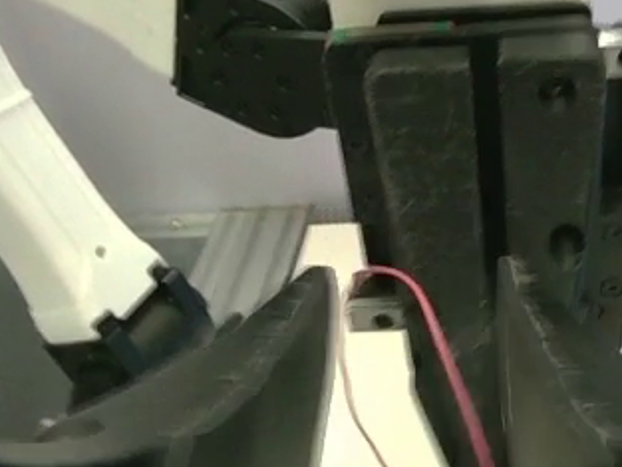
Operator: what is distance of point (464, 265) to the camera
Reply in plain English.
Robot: Maybe 16.7 centimeters.
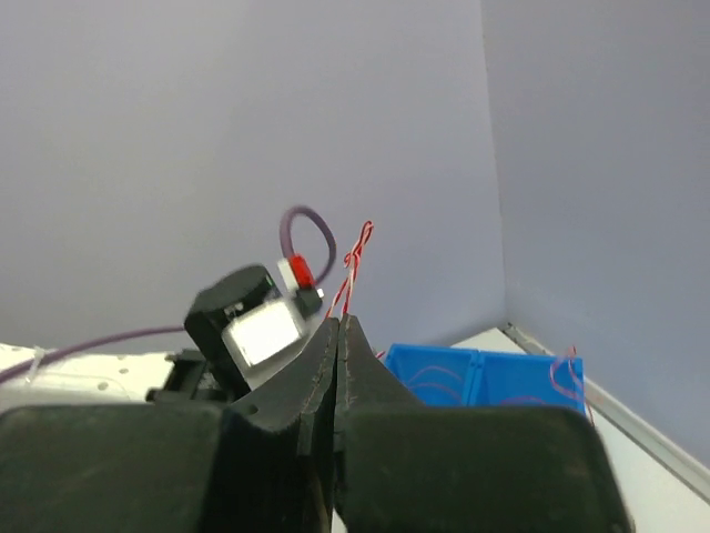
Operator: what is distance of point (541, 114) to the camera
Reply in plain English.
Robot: Maybe 65.7 centimeters.
